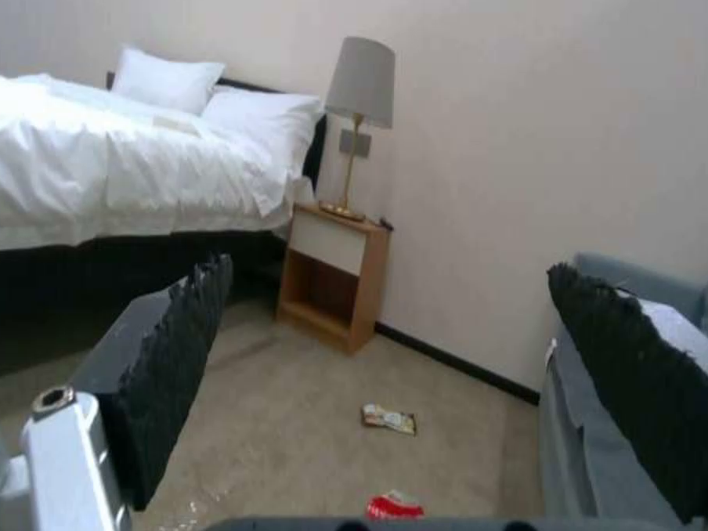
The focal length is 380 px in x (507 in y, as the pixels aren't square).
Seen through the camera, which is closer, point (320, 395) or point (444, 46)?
point (320, 395)

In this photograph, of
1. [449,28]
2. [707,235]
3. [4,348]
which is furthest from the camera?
[449,28]

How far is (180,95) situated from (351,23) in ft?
3.222

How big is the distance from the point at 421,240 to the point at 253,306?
867mm

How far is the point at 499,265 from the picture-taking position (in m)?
1.782

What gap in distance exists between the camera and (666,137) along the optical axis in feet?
4.926

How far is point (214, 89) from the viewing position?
220.2 centimetres

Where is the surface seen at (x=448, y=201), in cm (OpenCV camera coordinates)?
(46.1, -23.4, 186.4)

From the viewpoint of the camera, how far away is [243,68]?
2.274m

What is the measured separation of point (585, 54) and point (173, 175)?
5.399 feet

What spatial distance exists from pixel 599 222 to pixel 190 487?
168.6 centimetres

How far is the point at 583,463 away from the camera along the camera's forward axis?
70.6cm

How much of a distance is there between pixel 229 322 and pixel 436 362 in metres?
0.989

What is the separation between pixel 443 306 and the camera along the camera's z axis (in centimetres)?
188.7

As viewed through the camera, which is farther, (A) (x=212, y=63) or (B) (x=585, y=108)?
(A) (x=212, y=63)

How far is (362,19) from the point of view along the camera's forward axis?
197.5 cm

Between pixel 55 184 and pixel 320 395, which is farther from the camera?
pixel 320 395

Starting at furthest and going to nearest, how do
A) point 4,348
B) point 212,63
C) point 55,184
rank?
1. point 212,63
2. point 4,348
3. point 55,184

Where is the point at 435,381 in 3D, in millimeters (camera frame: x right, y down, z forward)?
(366, 388, 1698)

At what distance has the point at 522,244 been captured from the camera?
68.53 inches

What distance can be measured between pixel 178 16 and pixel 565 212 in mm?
2405

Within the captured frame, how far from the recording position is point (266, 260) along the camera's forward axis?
1.801 metres

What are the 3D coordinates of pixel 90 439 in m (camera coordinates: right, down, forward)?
(-0.046, 0.023, 0.067)
